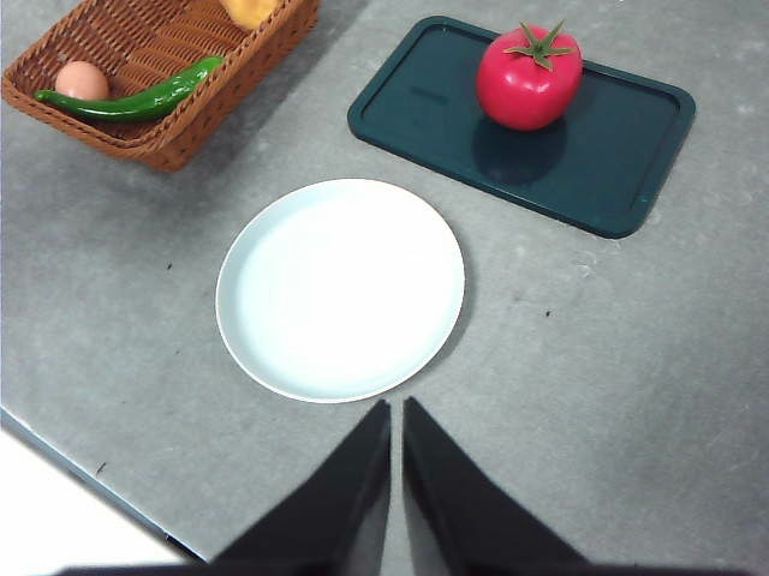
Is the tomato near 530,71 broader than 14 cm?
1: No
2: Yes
1
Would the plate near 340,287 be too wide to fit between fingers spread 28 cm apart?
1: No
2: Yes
1
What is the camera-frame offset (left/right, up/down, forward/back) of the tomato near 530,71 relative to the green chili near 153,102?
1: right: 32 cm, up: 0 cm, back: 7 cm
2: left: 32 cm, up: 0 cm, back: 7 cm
1
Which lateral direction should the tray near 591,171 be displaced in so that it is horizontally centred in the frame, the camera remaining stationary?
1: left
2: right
1
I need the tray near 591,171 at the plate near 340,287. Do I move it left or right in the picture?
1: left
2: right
1
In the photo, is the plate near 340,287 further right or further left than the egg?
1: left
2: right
2
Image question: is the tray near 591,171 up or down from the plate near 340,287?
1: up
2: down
1
